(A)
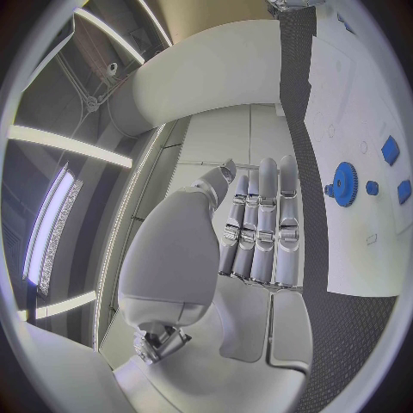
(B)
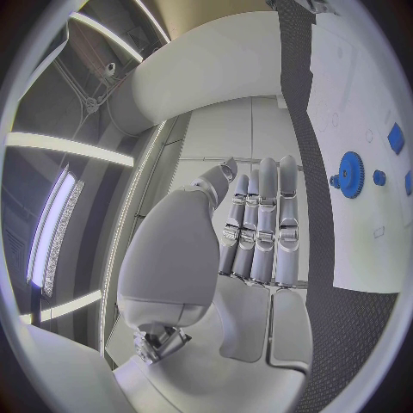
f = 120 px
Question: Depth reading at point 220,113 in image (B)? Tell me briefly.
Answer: Close to 1.37 m.

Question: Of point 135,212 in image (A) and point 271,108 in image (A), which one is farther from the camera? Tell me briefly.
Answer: Looks like point 135,212 in image (A).

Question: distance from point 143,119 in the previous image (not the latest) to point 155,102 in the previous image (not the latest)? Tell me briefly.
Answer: Close to 0.33 m.

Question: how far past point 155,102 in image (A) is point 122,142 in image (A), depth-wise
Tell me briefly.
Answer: Around 0.31 m deeper.

